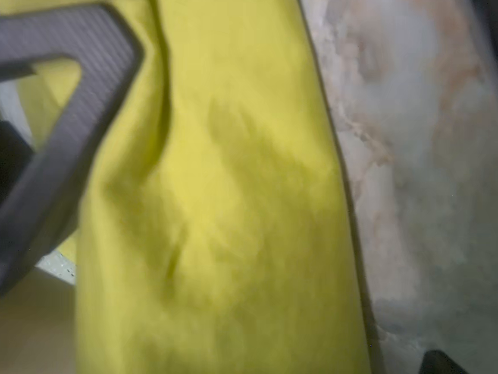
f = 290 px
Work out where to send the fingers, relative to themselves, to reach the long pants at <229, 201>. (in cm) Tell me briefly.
Should be 1.3 cm left, 5.3 cm up and 0.3 cm forward.
